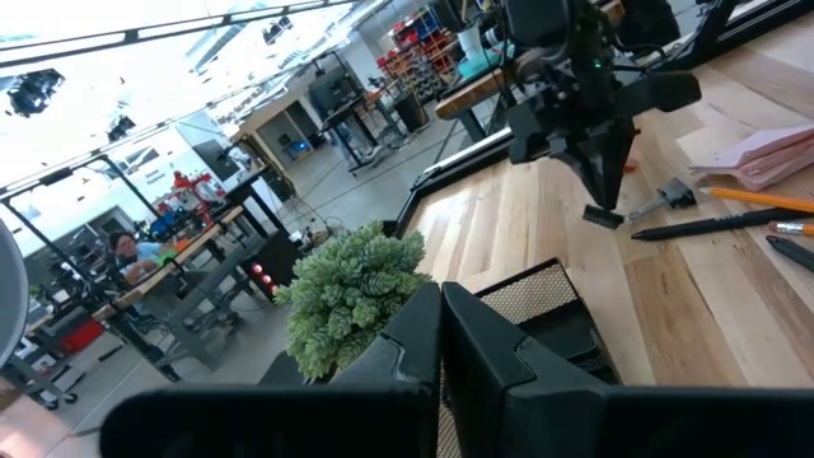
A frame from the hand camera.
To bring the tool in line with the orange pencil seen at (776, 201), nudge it right.
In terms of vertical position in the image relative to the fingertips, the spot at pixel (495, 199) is further up.
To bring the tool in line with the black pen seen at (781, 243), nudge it right.
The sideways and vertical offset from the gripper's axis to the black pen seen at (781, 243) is 23.8 centimeters to the right and 4.5 centimeters down.
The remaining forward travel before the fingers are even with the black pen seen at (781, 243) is 15.8 centimeters.
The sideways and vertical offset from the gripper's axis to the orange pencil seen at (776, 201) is 25.9 centimeters to the right and 2.5 centimeters down.
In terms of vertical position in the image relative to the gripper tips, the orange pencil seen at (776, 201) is further up.
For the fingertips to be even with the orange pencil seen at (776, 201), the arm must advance 19.4 centimeters.
